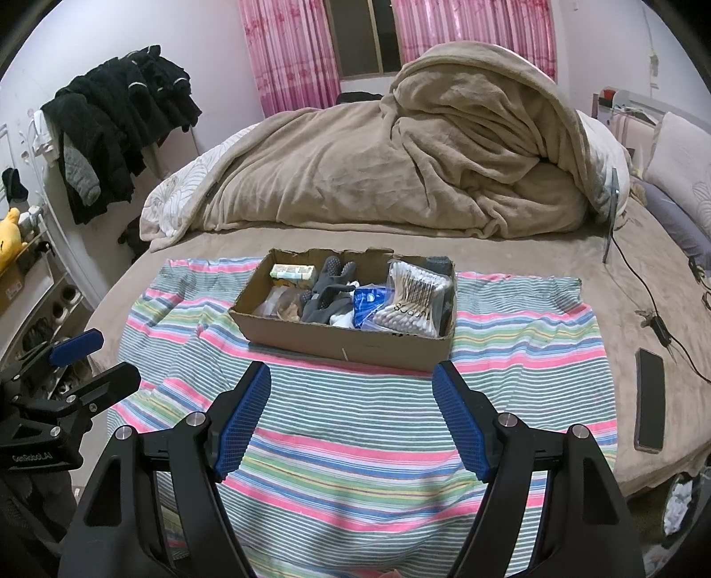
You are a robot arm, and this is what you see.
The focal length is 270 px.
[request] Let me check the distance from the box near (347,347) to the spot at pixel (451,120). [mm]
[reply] That's roughly 459 millimeters.
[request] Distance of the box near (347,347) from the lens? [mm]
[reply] It's roughly 282 millimeters from the lens.
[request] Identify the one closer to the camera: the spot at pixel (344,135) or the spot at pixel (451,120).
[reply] It's the spot at pixel (451,120).
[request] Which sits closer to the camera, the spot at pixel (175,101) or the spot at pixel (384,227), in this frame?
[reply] The spot at pixel (384,227) sits closer.
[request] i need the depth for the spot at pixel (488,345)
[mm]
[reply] That's 286 millimeters.
